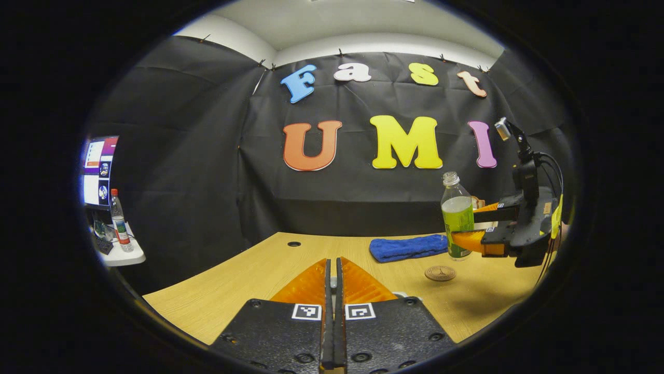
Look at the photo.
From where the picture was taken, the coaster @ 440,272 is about 31.3 centimeters away.
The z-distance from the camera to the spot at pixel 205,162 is 62.6 centimeters.
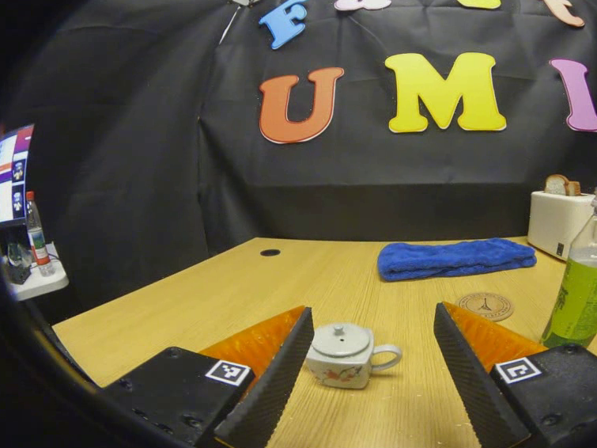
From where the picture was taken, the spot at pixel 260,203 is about 84.6 centimeters away.
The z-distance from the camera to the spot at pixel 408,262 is 42.0 centimeters.
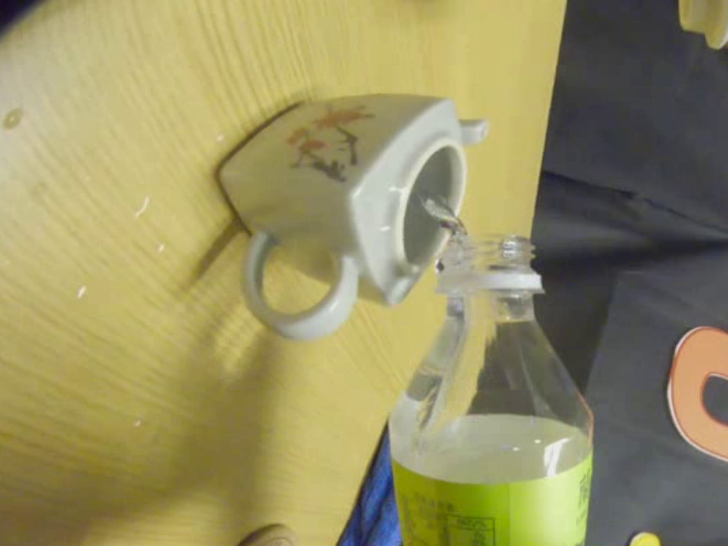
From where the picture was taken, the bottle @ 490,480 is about 8.7 centimeters away.
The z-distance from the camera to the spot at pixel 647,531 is 41.4 centimeters.
